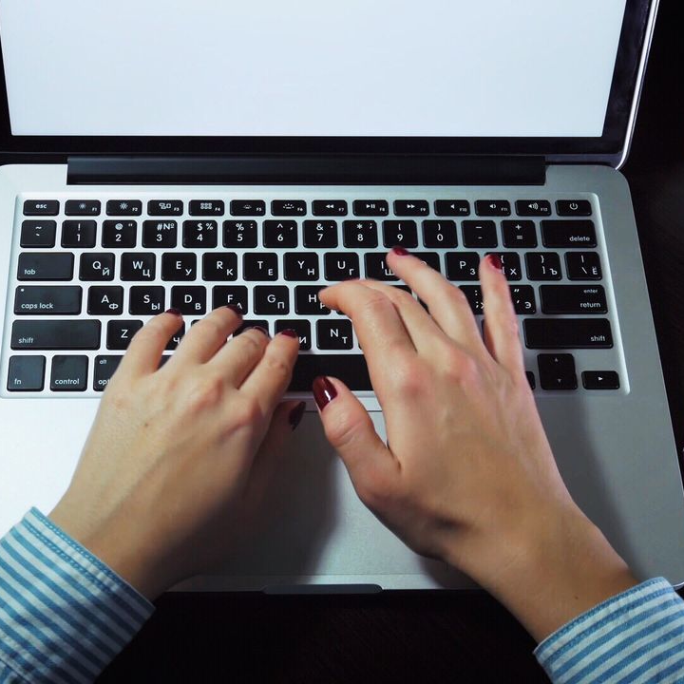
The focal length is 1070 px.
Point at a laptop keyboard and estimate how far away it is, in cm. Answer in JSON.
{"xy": [288, 272], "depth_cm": 50.2}
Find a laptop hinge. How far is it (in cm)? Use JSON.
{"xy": [313, 169], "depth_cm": 52.2}
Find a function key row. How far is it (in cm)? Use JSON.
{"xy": [304, 209], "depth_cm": 52.0}
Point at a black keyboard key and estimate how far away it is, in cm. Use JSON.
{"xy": [56, 334], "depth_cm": 48.6}
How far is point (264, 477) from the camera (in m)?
0.451
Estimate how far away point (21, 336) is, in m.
0.486
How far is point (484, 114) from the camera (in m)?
0.512
